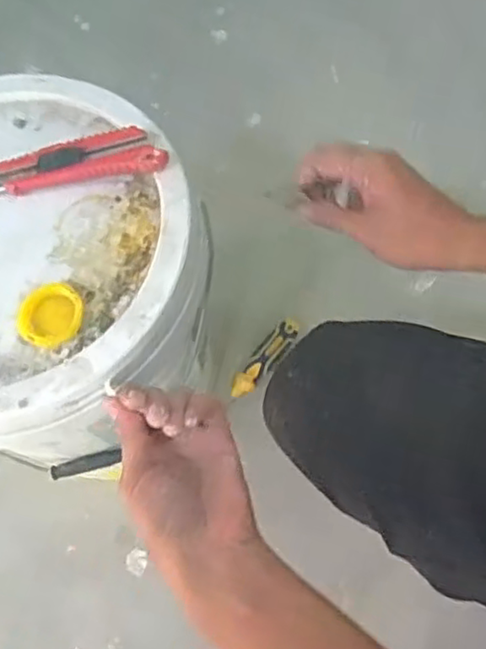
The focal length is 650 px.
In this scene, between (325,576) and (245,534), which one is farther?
(325,576)

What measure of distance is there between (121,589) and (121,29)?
0.83 metres

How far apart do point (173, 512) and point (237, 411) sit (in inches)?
14.07

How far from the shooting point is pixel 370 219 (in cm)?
48.7

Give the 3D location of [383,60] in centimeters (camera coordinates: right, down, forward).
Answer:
(27.3, -51.2, 125.5)

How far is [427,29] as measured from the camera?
1210 millimetres

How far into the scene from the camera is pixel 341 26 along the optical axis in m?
1.20

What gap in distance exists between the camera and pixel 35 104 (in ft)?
1.73

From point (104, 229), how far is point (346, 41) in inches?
36.13

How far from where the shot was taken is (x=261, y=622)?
0.38 meters

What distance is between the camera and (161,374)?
1.774 ft

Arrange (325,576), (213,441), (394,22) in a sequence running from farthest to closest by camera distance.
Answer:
(394,22) → (325,576) → (213,441)

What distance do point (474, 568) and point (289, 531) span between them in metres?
0.29

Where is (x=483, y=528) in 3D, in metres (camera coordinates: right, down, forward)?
(0.163, 0.138, 0.440)

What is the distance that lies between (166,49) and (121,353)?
0.75m

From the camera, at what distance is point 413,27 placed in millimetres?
1210

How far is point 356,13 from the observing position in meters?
1.19

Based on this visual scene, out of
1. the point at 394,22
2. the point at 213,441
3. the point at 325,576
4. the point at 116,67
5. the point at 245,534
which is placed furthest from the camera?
the point at 394,22

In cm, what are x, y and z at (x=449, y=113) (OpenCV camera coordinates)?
(42.1, -43.0, 131.8)

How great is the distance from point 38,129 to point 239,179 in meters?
0.46

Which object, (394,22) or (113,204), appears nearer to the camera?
(113,204)

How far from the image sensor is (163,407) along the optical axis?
42.9cm

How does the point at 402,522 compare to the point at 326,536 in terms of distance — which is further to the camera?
the point at 326,536
